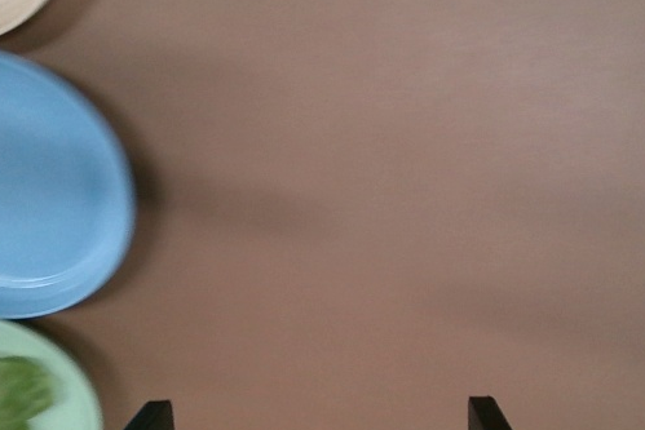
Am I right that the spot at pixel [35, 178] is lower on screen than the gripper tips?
No.
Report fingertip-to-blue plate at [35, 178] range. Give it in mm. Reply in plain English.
The blue plate at [35, 178] sits 326 mm from the gripper's fingertips.
